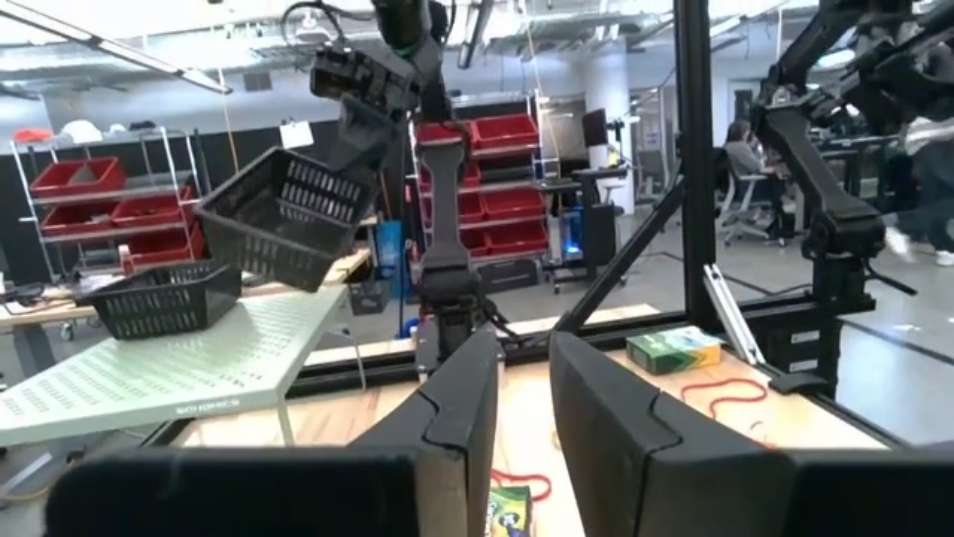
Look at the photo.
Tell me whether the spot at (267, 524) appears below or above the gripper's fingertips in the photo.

below

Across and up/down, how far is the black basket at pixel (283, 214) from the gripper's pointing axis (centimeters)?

left 21.4 and down 5.6

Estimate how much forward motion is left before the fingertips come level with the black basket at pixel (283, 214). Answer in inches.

15.2

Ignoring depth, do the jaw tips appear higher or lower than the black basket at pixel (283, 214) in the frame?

lower

